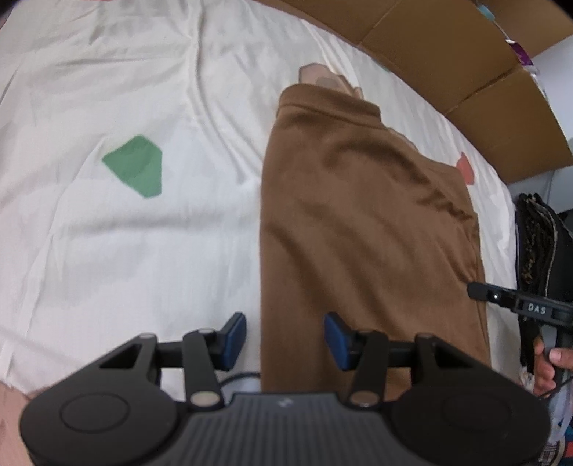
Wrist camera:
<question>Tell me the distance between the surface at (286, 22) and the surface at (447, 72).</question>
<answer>28.4 centimeters</answer>
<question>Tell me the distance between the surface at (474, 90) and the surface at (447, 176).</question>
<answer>22.8 centimeters</answer>
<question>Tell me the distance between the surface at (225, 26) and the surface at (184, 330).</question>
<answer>30.7 centimeters</answer>
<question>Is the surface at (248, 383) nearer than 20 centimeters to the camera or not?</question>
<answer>yes</answer>
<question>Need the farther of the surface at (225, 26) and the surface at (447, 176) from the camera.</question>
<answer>the surface at (447, 176)</answer>
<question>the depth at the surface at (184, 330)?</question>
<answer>14.7 centimeters</answer>
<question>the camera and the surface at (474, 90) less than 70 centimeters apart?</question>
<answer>yes</answer>
